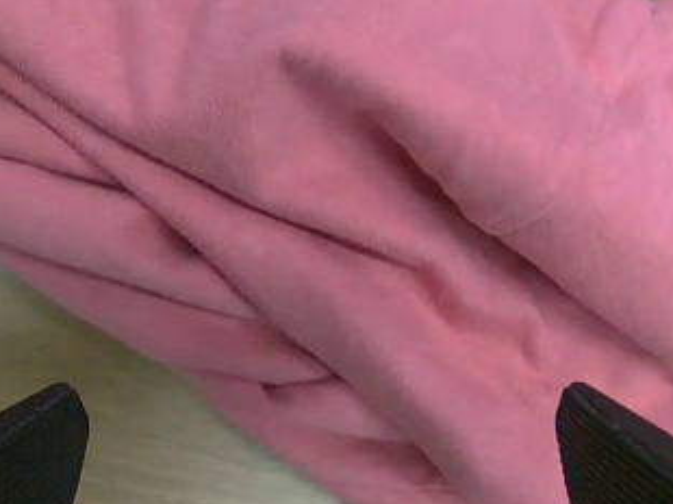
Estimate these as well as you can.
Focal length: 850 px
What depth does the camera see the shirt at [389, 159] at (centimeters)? Around 17.4 cm.
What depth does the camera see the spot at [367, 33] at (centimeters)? Around 15.7 cm.
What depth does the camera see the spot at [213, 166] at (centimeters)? Around 16.5 cm.
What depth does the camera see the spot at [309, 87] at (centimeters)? Around 15.8 cm.
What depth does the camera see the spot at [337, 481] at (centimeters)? Around 22.1 cm.
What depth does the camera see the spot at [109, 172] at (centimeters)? Around 16.7 cm.
